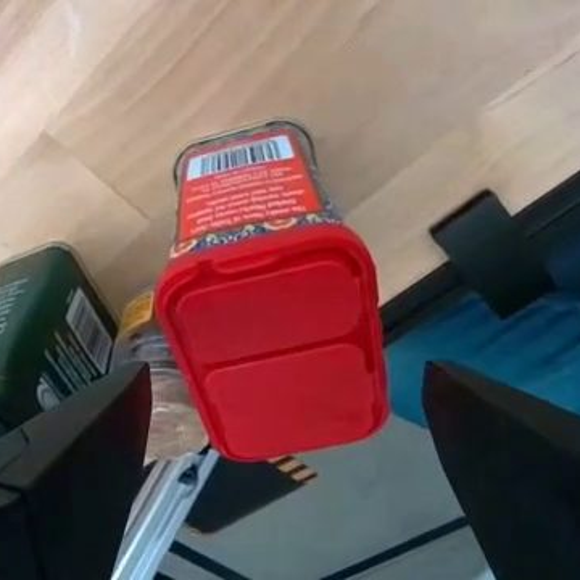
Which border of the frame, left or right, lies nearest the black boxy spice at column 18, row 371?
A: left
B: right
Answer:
A
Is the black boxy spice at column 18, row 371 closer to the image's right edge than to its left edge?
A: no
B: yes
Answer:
A
